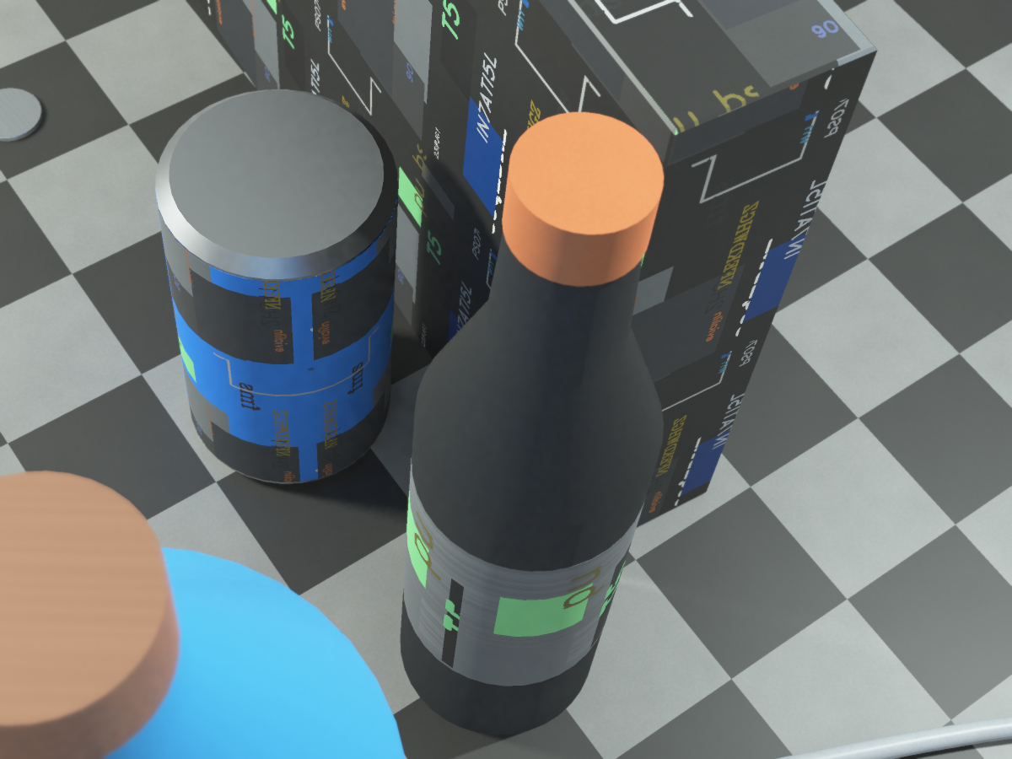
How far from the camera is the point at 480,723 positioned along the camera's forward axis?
1.617 ft

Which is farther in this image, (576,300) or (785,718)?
(785,718)

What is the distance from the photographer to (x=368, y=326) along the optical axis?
48.0 cm

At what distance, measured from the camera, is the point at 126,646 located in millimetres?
178

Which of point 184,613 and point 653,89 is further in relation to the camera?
point 653,89

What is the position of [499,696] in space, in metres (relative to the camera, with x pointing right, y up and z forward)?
(-0.002, -0.090, 0.473)

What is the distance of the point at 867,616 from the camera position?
1.740 ft

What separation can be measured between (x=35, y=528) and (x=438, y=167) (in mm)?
314

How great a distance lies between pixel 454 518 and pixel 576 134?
110 mm

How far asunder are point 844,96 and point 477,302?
157mm

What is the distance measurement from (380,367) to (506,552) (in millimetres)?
129

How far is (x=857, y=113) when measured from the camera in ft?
2.111

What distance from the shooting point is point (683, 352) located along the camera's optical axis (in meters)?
0.447

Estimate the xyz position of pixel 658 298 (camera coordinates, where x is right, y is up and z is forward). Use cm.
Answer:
(3.8, 2.0, 41.2)

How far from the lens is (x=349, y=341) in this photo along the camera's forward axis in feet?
1.563

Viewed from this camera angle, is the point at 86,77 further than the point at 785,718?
Yes

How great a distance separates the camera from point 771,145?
380mm
